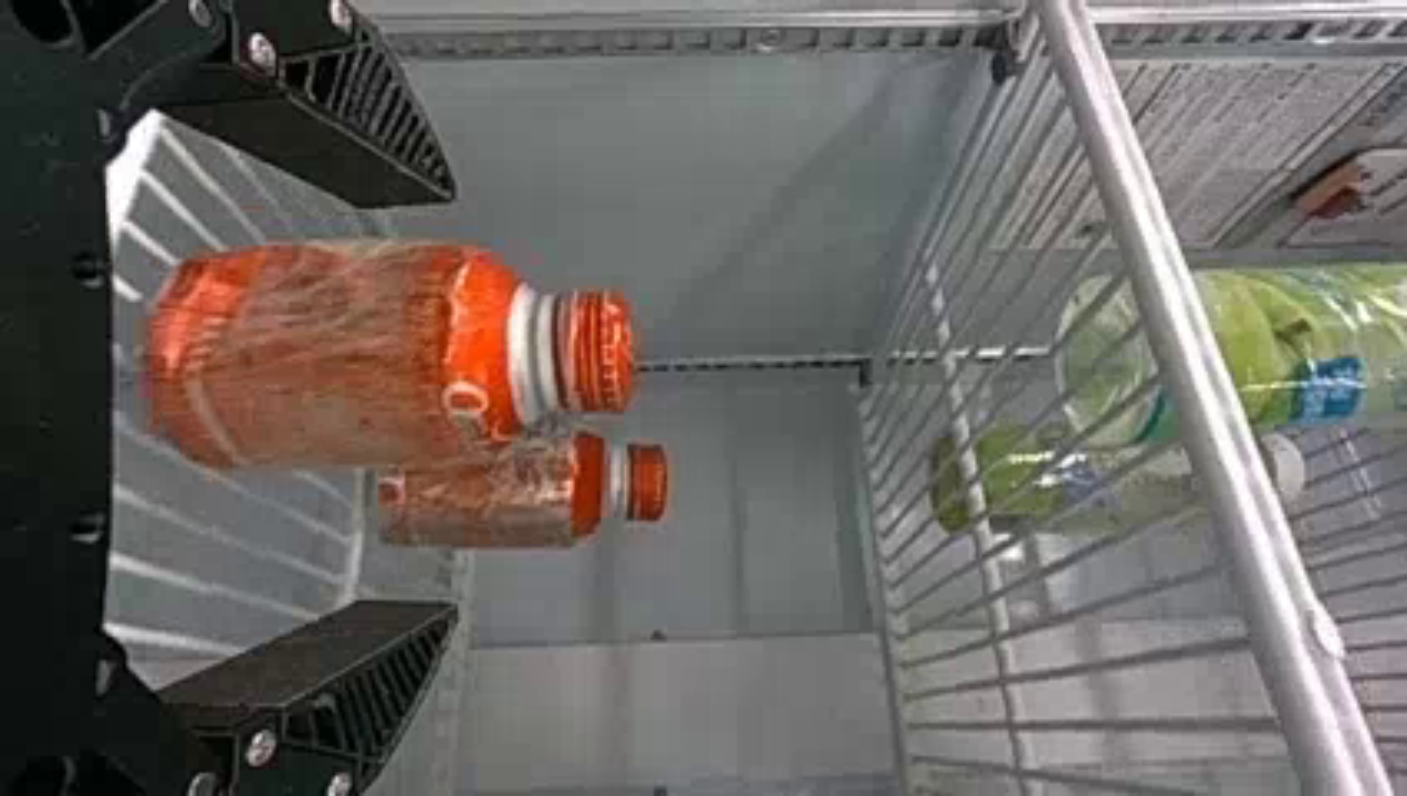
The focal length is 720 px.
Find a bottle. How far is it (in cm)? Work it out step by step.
Pixel: (350, 353)
Edge pixels: (147, 354), (632, 354)
Span in pixels = 632 - 147 = 485 px
Physical span ≈ 13.1 cm
Depth = focal length * physical span / span in pixels = 720 * 13.1 / 485 = 19.4 cm
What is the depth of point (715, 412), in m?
0.550
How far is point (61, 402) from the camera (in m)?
0.076
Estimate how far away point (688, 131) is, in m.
0.321
